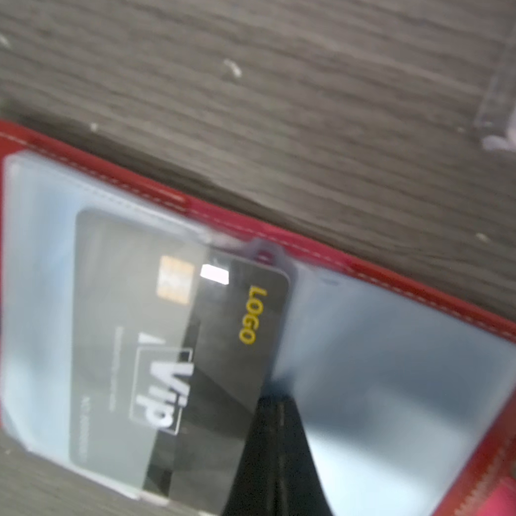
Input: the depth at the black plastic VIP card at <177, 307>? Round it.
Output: About 9 centimetres.
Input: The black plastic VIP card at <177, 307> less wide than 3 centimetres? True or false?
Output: False.
